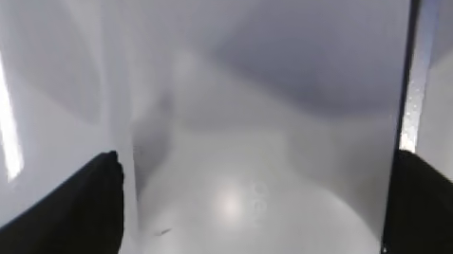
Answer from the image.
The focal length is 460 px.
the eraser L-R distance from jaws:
Right 0.003 m.
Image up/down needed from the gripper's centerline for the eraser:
Up.
